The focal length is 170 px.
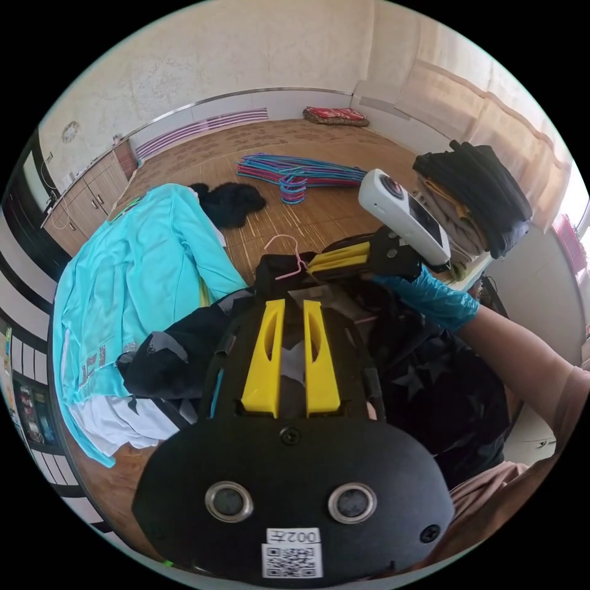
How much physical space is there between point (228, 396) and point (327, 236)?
1.428 feet

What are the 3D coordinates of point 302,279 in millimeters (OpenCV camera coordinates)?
(11, -41, 352)

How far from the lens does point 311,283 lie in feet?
1.15

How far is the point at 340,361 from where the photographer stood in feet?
0.25

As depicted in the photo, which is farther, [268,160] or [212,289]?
[268,160]

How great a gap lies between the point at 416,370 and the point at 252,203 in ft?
1.91

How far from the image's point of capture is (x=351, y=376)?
0.07 metres

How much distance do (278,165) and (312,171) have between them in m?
0.13

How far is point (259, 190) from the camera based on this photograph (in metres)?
0.53

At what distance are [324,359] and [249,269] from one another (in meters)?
0.34

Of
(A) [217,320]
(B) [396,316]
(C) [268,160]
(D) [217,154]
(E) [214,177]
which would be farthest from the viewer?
(D) [217,154]

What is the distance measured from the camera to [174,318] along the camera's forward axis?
0.25 meters

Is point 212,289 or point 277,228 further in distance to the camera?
point 277,228

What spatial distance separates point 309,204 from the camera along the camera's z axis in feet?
1.62

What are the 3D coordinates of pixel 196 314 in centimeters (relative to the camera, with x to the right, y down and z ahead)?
(-16.4, 2.4, 25.2)

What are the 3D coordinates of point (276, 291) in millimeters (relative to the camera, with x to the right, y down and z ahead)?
(-40, -17, 326)

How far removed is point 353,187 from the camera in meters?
0.56

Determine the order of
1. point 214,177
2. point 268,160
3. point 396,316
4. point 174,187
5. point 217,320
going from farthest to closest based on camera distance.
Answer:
point 214,177, point 268,160, point 174,187, point 396,316, point 217,320

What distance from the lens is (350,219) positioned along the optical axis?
1.539 feet

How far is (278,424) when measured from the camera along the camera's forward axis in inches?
1.93

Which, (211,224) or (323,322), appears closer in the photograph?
(323,322)

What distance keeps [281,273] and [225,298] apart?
12.1cm

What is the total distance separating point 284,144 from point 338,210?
0.77 metres
